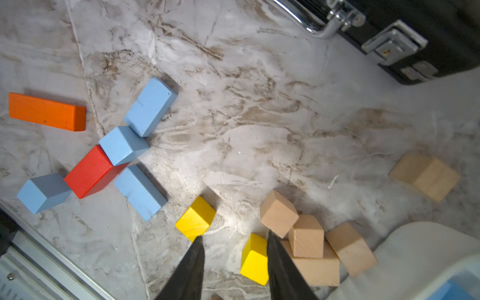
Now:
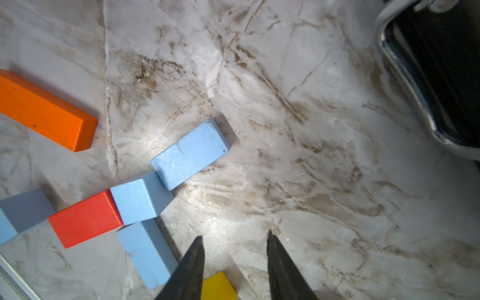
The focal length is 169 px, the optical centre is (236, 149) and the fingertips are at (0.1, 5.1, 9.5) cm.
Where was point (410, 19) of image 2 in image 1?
out of view
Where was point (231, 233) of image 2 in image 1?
[197, 161]
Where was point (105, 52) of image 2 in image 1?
[81, 59]
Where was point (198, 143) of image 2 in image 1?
[150, 93]
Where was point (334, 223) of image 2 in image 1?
[268, 127]
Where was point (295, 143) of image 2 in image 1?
[220, 76]
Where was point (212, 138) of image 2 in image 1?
[158, 87]
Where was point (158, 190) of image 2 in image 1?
[132, 136]
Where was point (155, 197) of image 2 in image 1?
[129, 140]
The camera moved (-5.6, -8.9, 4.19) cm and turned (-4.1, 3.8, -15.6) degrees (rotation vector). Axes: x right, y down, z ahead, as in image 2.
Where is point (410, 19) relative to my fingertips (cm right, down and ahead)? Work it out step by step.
Same point in image 1: out of view, so can't triangulate
Depth by eye ~ 10.1 cm
Right of the camera ~ 10.5 cm
Down from the camera ~ -7.3 cm
From the fingertips = (right, down, depth) - fingertips = (10.5, -7.3, 10.1) - (0.1, 5.1, 9.5) = (10.4, -12.4, 0.6) cm
Is that point where the fingertips would close? no
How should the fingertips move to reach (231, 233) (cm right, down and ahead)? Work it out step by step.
Same point in image 1: (197, 161)
Lens distortion: small
With the camera's turn undone = (197, 161) rotated by (4.1, -3.8, 15.6) degrees = (185, 136)
Disparity in y = 136 - 233 = -97 px
Pixels from centre = 136 - 149 = -13 px
Depth = (focal length * move down - pixels from centre * move ahead) / disparity = (169 * (-8.9) - (-13) * 4.19) / (-97) = (-1504.1 - (-54.47)) / (-97) = -1449.63 / (-97) = 14.9 cm
Right of the camera ~ -0.4 cm
Down from the camera ~ 7.0 cm
From the fingertips = (right, down, depth) - fingertips = (-0.4, 7.0, 14.9) - (0.1, 5.1, 9.5) = (-0.5, 1.9, 5.4) cm
Is that point where the fingertips would close? no
